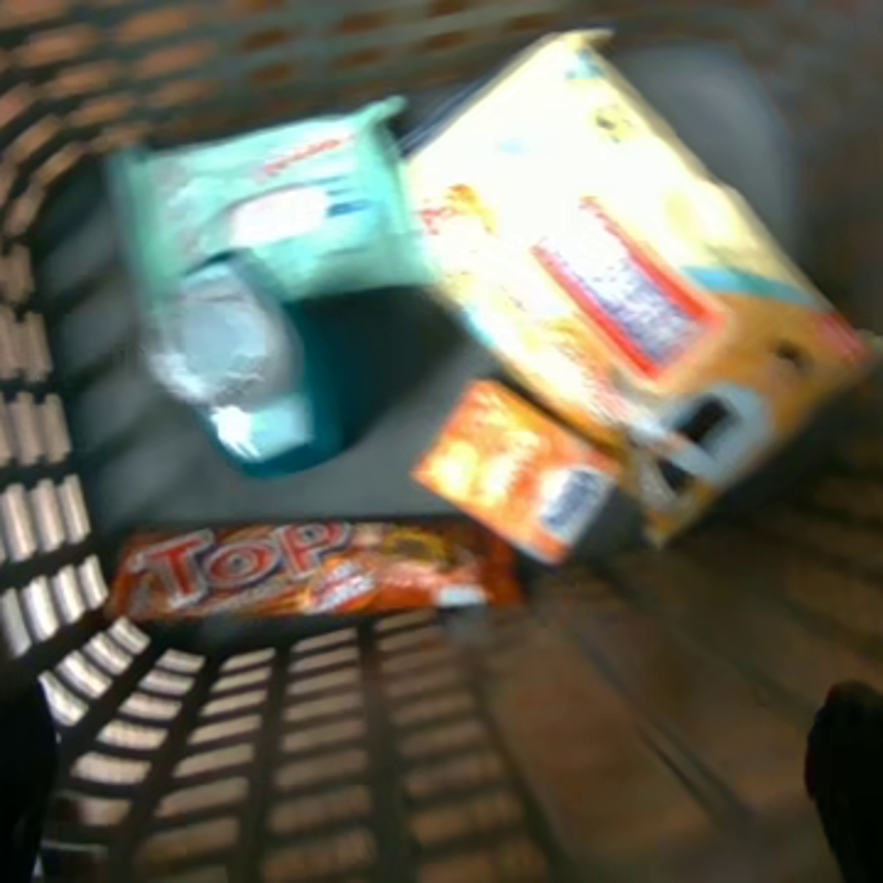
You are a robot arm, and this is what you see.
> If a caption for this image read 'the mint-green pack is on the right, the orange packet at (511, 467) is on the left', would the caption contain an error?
Yes
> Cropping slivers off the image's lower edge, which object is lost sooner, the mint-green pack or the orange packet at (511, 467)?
The orange packet
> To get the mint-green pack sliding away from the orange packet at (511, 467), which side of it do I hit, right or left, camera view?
Right
